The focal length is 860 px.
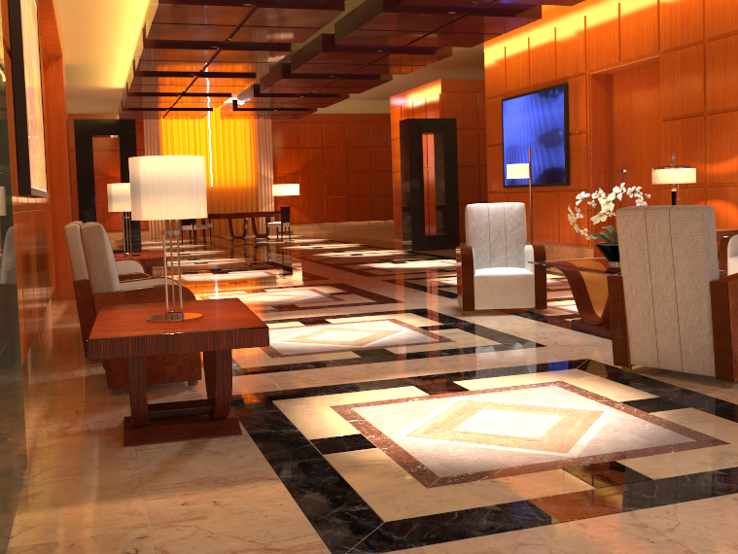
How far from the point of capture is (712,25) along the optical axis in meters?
9.31

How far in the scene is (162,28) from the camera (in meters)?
10.9

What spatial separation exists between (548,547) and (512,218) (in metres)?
5.49

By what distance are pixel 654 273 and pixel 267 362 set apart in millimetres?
2503

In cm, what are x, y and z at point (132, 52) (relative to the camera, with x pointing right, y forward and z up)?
(-489, 1773, 464)

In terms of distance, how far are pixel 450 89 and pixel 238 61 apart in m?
6.03

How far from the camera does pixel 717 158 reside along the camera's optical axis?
9.38 meters

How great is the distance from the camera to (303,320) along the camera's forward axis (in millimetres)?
7563

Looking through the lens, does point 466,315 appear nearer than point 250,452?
No

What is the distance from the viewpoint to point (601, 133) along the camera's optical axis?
11.8 m

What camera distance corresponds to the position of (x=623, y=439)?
3.67 m

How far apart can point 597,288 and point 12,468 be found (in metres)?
4.77

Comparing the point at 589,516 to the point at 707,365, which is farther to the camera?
the point at 707,365

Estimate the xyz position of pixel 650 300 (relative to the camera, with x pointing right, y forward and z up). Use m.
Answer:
(1.56, 4.75, -0.13)

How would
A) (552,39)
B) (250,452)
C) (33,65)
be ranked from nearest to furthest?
1. (250,452)
2. (33,65)
3. (552,39)

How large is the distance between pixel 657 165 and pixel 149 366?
807 centimetres

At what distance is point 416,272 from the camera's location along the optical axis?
11.8 metres

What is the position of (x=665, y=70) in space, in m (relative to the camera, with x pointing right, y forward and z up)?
(3.52, 10.11, 2.45)

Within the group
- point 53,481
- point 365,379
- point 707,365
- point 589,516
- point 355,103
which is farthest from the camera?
point 355,103

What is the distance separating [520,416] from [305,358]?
2.03m

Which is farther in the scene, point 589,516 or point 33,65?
point 33,65

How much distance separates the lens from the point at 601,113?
11.8 meters

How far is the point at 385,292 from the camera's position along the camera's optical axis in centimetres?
955
